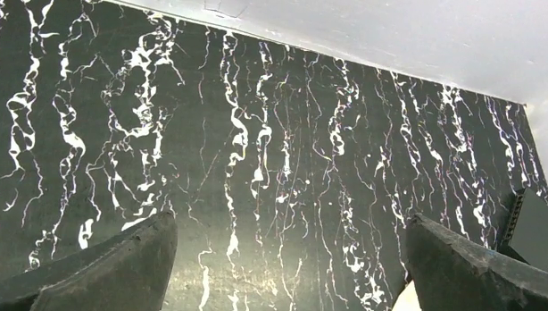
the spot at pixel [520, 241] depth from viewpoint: 68.4 cm.
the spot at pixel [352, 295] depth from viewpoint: 54.9 cm.
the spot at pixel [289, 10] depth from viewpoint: 65.2 cm.
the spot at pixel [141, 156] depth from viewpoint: 52.1 cm.
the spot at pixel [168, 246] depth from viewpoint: 14.3 cm.
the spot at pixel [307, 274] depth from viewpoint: 53.8 cm.
